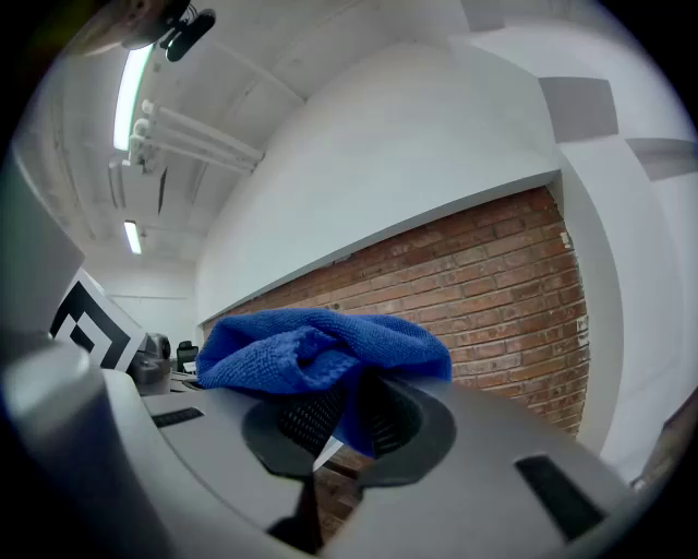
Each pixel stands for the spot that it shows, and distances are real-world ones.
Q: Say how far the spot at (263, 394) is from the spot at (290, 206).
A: approx. 107.8 cm
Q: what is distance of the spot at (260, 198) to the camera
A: approx. 123.9 cm
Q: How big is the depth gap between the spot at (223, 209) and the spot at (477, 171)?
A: approx. 166.6 cm
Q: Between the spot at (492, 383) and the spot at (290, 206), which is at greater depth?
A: the spot at (290, 206)
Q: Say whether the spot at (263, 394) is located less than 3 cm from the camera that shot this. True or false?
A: false
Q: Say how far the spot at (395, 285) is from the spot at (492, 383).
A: approx. 56.2 cm
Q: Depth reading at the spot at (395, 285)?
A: approx. 70.1 cm
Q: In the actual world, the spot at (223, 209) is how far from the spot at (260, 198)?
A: approx. 152.7 cm
